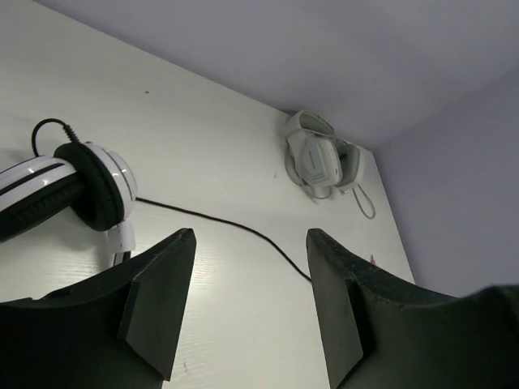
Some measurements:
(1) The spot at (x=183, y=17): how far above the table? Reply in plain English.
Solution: It's 9.1cm up.
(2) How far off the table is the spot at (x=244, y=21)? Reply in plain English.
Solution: Its height is 13.9cm.
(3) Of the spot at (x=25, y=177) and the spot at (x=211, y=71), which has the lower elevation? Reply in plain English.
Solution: It's the spot at (x=211, y=71).
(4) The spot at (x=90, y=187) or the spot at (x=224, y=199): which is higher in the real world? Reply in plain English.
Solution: The spot at (x=90, y=187) is higher.
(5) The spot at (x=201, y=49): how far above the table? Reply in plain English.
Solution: Its height is 5.1cm.
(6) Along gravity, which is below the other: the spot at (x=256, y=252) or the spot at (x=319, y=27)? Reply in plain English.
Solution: The spot at (x=256, y=252) is lower.
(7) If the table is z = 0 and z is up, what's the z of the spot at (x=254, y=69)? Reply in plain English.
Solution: It's 6.3cm up.
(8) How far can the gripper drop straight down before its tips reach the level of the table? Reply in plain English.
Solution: The tips are 28.6cm up.
